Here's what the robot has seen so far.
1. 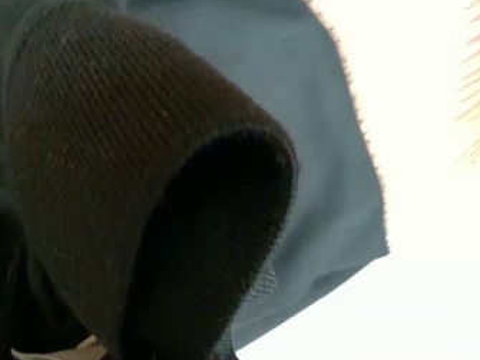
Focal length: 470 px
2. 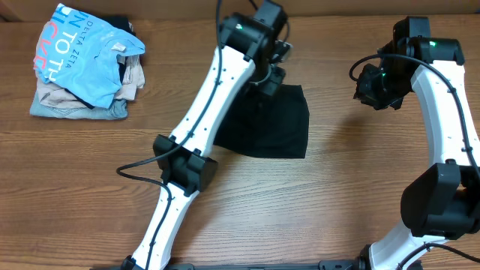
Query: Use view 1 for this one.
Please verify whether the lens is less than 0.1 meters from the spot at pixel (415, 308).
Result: No
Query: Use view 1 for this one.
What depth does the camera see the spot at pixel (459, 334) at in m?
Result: Estimated at 0.327 meters.
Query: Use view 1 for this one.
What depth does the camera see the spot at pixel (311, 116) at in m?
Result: It's about 0.242 meters away.
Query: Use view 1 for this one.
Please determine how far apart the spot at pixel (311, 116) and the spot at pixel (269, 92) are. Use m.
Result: About 0.027 meters apart.
